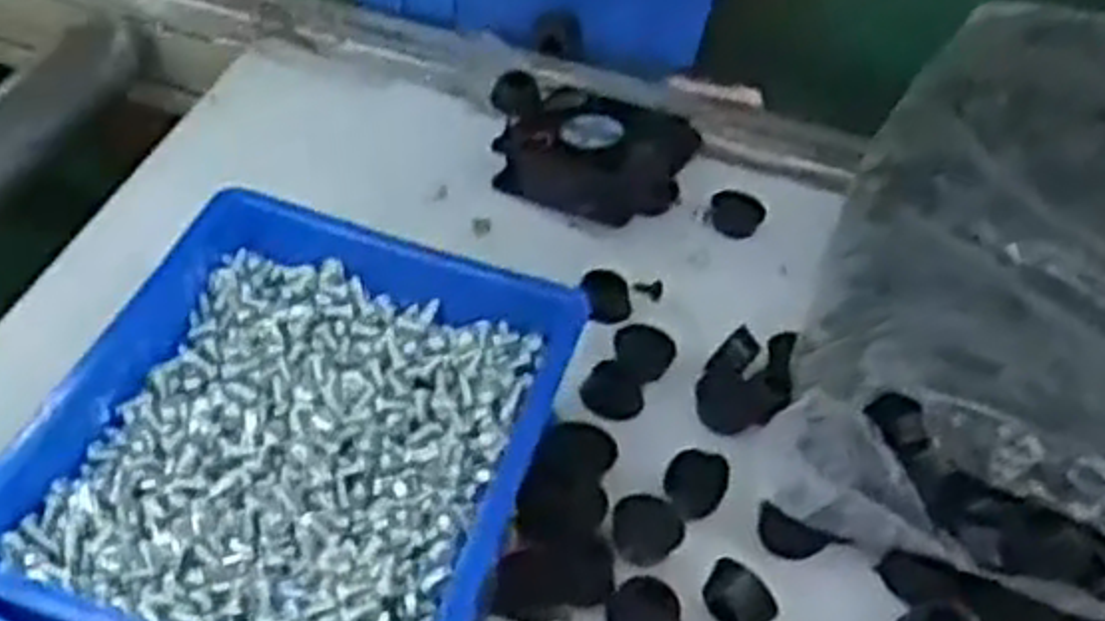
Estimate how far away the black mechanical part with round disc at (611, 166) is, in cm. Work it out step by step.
Edge pixels: (493, 144), (677, 191)
True size ≈ 8.8 cm
Size in the image = √((677 - 493)² + (191 - 144)²) = 190 px
Focal length ≈ 1390 px
Depth = focal length · true size / size in the image = 1390 · 8.8 / 190 = 64.4 cm
